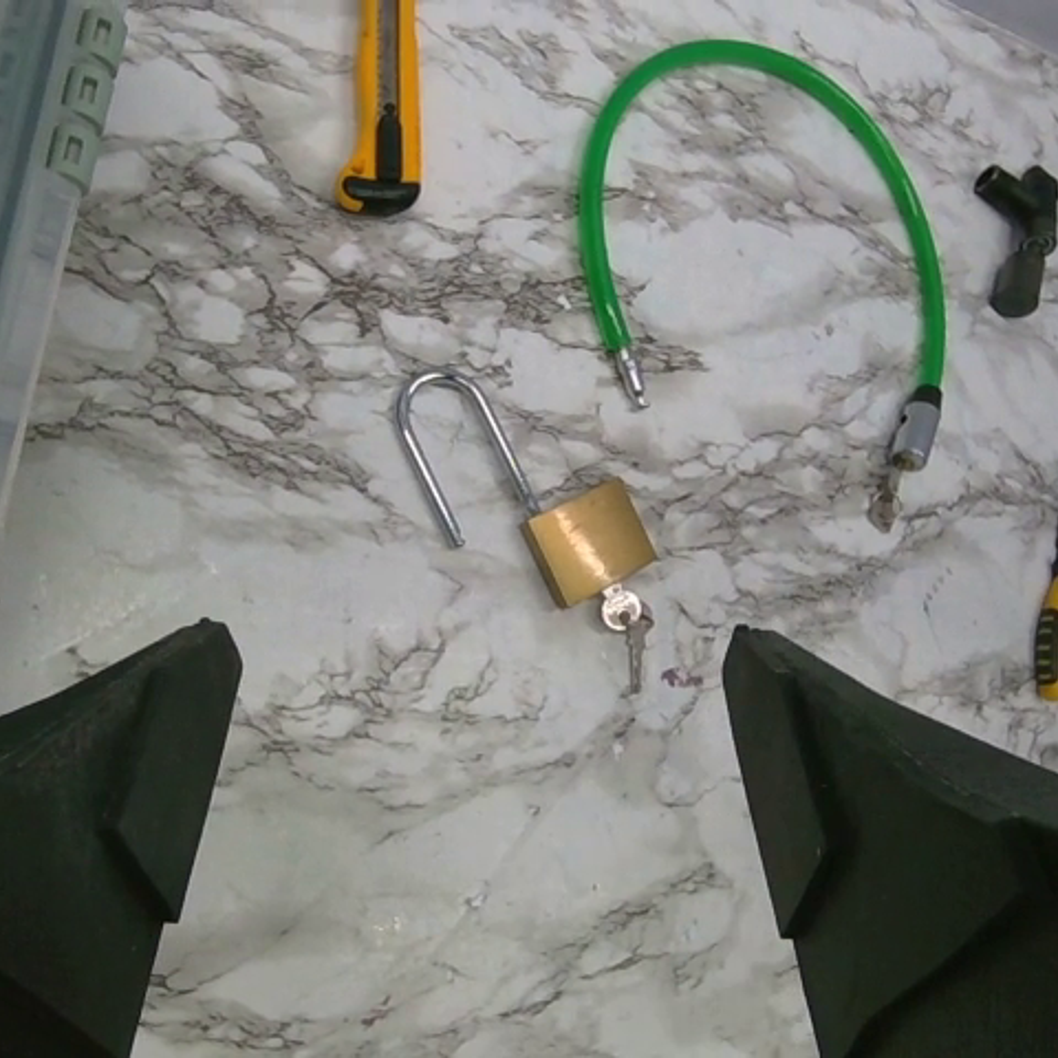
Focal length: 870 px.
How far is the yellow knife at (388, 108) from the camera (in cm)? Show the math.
Actual span ≈ 3.1 cm
Endpoints: (355, 104), (420, 112)
Span in pixels = √((420 − 355)² + (112 − 104)²) = 65 px
Distance from the camera = focal length × actual span / span in pixels = 870 × 3.1 / 65 = 41.5 cm
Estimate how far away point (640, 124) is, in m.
0.486
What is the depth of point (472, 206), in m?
0.428
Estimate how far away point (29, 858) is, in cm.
8.7
